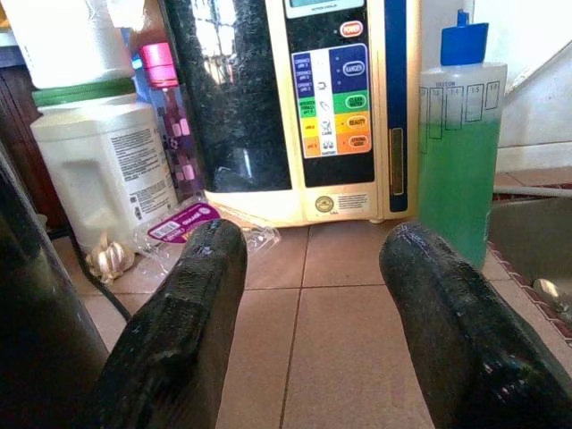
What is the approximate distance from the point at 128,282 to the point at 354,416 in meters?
0.261

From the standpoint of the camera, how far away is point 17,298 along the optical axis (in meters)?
0.101

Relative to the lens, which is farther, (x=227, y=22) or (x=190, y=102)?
(x=190, y=102)

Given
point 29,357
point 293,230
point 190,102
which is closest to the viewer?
point 29,357

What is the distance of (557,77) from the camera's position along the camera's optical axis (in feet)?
1.549

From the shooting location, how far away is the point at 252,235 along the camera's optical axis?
1.250 feet

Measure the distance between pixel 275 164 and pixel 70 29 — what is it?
235 millimetres

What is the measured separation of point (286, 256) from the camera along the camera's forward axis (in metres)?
0.380

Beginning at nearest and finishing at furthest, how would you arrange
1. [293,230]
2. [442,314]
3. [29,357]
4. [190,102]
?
1. [442,314]
2. [29,357]
3. [190,102]
4. [293,230]

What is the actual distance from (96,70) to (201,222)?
0.623 ft

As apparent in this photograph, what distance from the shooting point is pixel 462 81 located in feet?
0.829

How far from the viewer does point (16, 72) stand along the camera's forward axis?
444mm

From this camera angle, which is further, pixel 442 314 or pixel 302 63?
pixel 302 63

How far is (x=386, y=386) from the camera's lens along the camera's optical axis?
8.86 inches

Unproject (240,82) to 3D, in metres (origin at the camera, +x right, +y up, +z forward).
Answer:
(-0.046, 0.124, 0.344)

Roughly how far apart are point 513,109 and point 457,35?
1.004 ft

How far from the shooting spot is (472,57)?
0.256 m

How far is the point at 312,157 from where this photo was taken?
0.362 meters

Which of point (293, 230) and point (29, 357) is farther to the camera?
point (293, 230)

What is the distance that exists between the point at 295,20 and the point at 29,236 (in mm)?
281

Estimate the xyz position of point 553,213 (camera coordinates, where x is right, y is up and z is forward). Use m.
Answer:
(0.335, 0.000, 0.456)

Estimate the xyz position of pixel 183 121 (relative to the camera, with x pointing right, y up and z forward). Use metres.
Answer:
(-0.128, 0.113, 0.441)

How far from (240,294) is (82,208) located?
37.3cm
